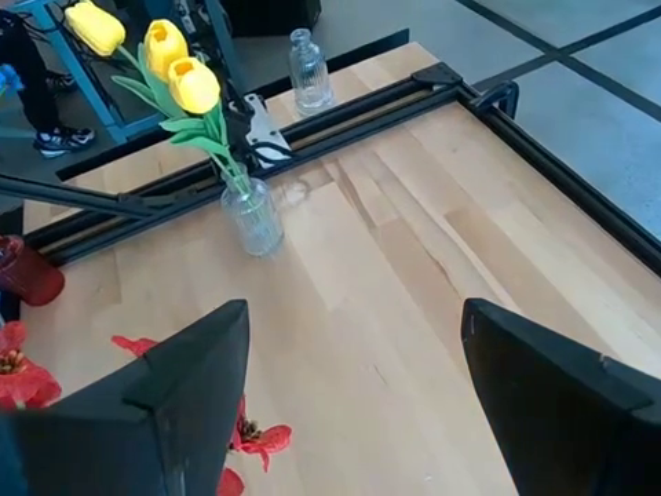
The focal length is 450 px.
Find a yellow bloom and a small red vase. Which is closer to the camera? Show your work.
Yellow bloom: at (165, 46), depth: about 32.4 cm
Small red vase: at (13, 263), depth: about 56.5 cm
Depths: 32.4 < 56.5
Closer to the camera: yellow bloom
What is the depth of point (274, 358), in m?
0.504
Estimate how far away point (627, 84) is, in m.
1.899
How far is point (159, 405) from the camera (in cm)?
6.0
